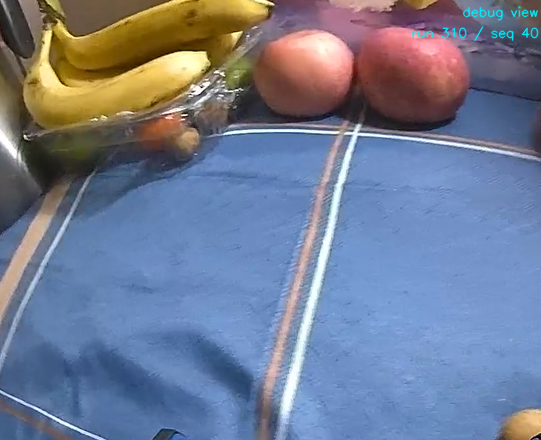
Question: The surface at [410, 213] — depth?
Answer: 21.5 centimetres

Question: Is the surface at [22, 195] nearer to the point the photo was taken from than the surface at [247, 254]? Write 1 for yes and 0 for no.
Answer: 0

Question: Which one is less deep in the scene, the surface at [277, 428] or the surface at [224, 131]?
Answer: the surface at [277, 428]

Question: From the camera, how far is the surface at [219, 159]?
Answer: 27.8 centimetres

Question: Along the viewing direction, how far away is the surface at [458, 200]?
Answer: 21.4 centimetres

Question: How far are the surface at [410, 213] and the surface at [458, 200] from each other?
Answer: 3.2 centimetres

